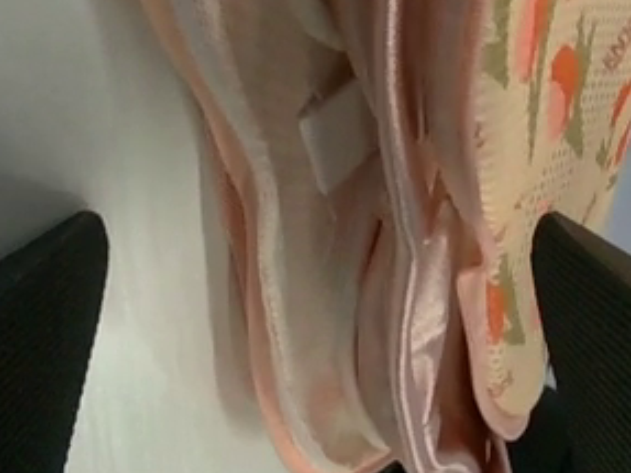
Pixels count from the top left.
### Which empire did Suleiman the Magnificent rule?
The Ottoman Empire

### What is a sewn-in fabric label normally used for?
Showing brand, size or care information

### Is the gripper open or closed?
The gripper is open.

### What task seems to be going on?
The gripper seems to be handling a soft fabric item on a pale surface.

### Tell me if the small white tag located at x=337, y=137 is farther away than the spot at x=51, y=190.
yes

